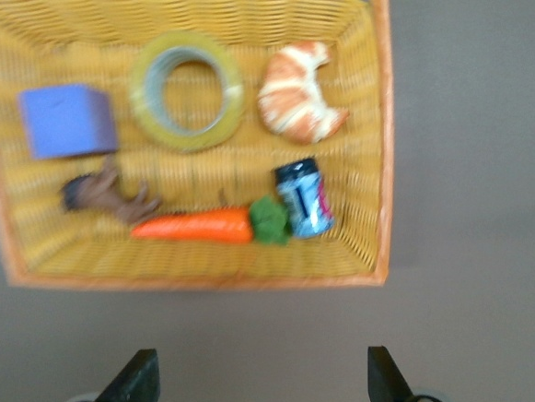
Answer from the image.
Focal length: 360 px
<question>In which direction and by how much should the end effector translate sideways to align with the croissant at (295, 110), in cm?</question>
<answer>right by 2.0 cm</answer>
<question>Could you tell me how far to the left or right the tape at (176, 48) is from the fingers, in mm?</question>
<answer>left by 94 mm</answer>
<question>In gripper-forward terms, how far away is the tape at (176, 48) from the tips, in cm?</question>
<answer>around 20.2 cm</answer>
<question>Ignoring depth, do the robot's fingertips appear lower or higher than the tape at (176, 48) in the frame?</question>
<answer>lower</answer>
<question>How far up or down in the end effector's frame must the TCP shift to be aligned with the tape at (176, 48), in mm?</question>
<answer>up by 205 mm</answer>
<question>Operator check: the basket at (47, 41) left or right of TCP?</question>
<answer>left</answer>
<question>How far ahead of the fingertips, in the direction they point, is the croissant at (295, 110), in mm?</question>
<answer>around 206 mm</answer>
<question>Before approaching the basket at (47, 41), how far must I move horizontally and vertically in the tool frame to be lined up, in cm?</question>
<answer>left by 24.1 cm, up by 22.5 cm</answer>
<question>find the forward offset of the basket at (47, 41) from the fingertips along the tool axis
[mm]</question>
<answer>around 239 mm</answer>
